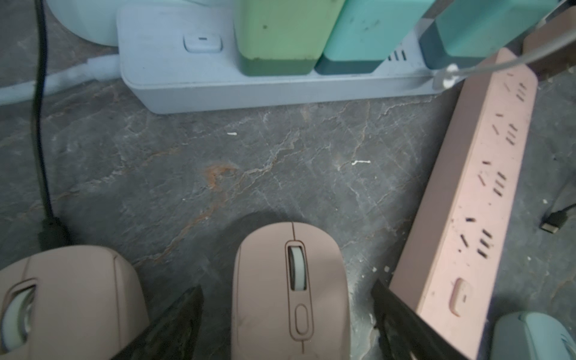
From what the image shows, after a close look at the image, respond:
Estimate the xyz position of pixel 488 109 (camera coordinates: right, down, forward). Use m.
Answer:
(0.147, -0.049, 0.147)

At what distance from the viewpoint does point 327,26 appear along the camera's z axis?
0.084 m

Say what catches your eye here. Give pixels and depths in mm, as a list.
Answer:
- pink mouse (290, 290): 91 mm
- blue power strip (281, 90): 119 mm

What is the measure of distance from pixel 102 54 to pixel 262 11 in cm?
11.0

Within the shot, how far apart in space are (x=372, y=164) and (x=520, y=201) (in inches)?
5.92

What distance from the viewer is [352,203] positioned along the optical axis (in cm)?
13.9

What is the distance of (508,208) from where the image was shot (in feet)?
0.438

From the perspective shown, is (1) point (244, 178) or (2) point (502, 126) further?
(2) point (502, 126)

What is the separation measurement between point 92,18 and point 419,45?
0.198 metres

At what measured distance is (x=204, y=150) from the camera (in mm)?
122

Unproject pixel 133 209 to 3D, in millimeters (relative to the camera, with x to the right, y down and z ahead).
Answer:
(-82, 14, 108)

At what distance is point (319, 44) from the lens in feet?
0.303

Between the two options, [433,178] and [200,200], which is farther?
[433,178]

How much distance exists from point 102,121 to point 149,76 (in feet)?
0.144

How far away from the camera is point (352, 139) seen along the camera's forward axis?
149mm

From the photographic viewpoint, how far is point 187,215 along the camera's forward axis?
114 mm

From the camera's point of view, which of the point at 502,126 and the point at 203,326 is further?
the point at 502,126

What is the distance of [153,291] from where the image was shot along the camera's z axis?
104mm
